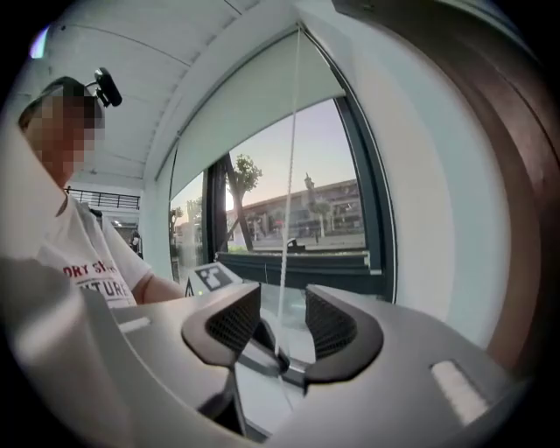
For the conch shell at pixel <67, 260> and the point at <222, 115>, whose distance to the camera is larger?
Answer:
not visible
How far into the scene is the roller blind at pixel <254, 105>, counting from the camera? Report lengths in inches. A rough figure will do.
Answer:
roughly 22 inches
